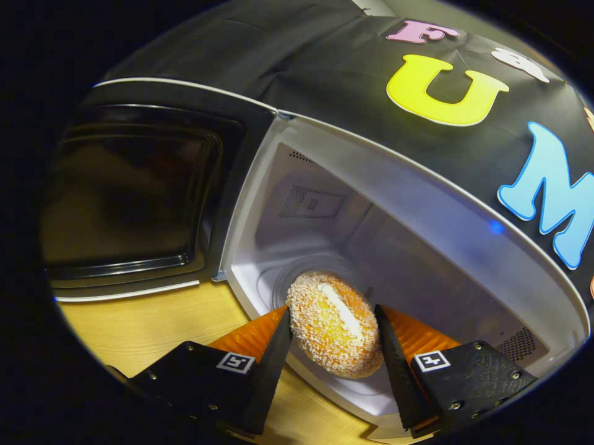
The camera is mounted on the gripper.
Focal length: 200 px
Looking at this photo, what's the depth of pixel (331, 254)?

31.1 cm

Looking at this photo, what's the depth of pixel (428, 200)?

7.4 cm

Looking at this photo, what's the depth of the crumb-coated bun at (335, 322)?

10.7 cm

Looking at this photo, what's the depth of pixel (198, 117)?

11.3 cm

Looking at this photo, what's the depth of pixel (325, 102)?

51.8 cm

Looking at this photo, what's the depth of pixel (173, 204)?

15.5 cm

